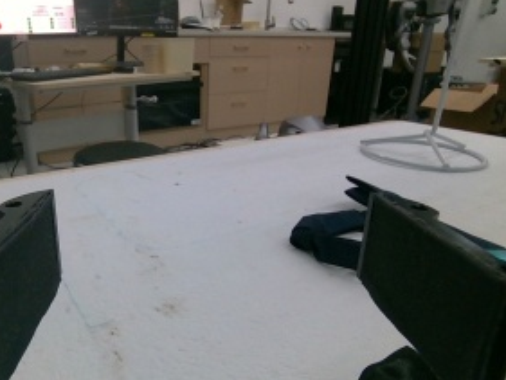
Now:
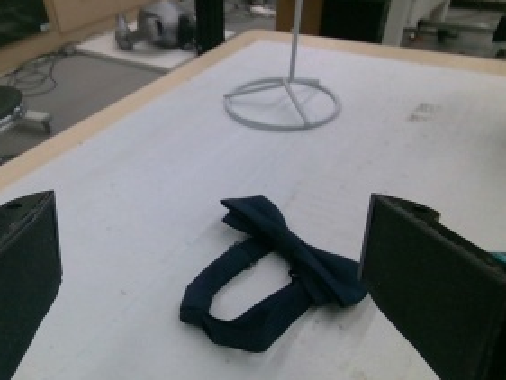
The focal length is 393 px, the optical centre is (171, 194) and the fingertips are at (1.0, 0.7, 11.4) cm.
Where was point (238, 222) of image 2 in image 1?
[362, 195]
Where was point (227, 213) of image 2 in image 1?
[352, 188]
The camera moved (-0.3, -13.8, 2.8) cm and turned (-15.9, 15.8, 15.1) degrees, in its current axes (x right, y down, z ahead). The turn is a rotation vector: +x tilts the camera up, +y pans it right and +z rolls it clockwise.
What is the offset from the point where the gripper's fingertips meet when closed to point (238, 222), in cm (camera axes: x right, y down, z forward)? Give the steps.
In image 1: (362, 195)
Lens distortion: small
Without the rotation = (362, 195) rotated by (15.9, -15.8, -15.1) degrees = (228, 53)
Shift in y = 53 - 222 = -169 px
Pixels from centre = 53 - 194 = -141 px
Depth = (focal length * move down - pixels from centre * move ahead) / shift = (393 * (-13.8) - (-141) * 2.8) / (-169) = (-5423.4 - (-394.8)) / (-169) = -5028.6 / (-169) = 29.8 cm
Right of the camera = (x - centre x) * depth / focal length = (238 - 171) * 29.8 / 393 = 5.1 cm
Down from the camera = (y - centre y) * depth / focal length = (222 - 194) * 29.8 / 393 = 2.1 cm
Offset = (right, down, depth) - fingertips = (5.1, 2.1, 29.8) - (1.0, 0.7, 11.4) = (4.1, 1.4, 18.4) cm
Between the fingers? no
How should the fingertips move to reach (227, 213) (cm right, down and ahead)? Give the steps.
In image 1: (352, 188)
Lens distortion: small
Without the rotation = (352, 188) rotated by (15.9, -15.8, -15.1) degrees = (218, 48)
Shift in y = 48 - 213 = -165 px
Pixels from centre = 48 - 194 = -146 px
Depth = (focal length * move down - pixels from centre * move ahead) / shift = (393 * (-13.8) - (-146) * 2.8) / (-165) = (-5423.4 - (-408.8)) / (-165) = -5014.6 / (-165) = 30.4 cm
Right of the camera = (x - centre x) * depth / focal length = (227 - 171) * 30.4 / 393 = 4.3 cm
Down from the camera = (y - centre y) * depth / focal length = (213 - 194) * 30.4 / 393 = 1.5 cm
Offset = (right, down, depth) - fingertips = (4.3, 1.5, 30.4) - (1.0, 0.7, 11.4) = (3.3, 0.8, 19.0) cm
Between the fingers? no
